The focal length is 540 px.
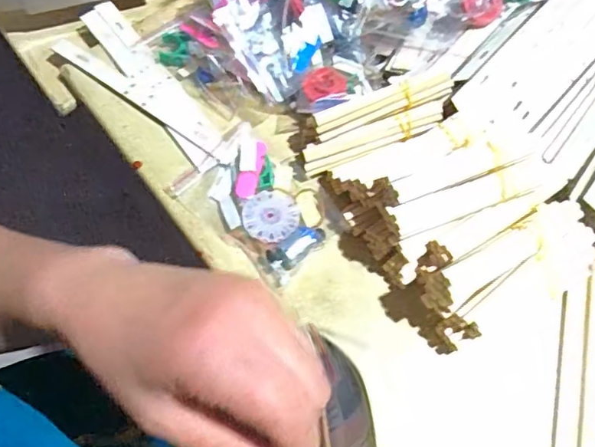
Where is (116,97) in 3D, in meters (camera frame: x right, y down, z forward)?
(-0.148, -0.103, 0.429)

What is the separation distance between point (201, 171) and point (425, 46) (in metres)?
0.201

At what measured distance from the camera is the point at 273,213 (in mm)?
382

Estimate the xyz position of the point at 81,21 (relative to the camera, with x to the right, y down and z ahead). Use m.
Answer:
(-0.196, -0.182, 0.470)

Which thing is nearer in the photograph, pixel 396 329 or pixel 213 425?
pixel 213 425

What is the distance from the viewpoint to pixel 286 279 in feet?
1.217

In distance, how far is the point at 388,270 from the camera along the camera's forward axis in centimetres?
37.1

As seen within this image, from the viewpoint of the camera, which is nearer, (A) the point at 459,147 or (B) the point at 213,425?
(B) the point at 213,425

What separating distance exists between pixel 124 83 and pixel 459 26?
0.271 m

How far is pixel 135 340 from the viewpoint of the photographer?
21.9cm

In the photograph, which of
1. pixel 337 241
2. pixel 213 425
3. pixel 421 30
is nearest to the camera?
pixel 213 425

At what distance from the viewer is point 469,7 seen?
0.408 metres

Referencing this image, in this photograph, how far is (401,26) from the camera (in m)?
0.419

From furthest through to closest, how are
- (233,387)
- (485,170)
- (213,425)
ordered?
1. (485,170)
2. (213,425)
3. (233,387)

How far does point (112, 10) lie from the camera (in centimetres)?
46.8

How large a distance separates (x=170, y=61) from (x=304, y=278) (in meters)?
0.215

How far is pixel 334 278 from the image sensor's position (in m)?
0.377

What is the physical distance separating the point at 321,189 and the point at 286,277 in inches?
2.89

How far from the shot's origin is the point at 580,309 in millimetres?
365

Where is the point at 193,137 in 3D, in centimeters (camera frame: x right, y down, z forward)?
(-8.1, -6.7, 41.3)

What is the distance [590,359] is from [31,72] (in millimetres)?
481

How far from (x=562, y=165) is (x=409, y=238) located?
0.121 m

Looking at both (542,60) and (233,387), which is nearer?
(233,387)
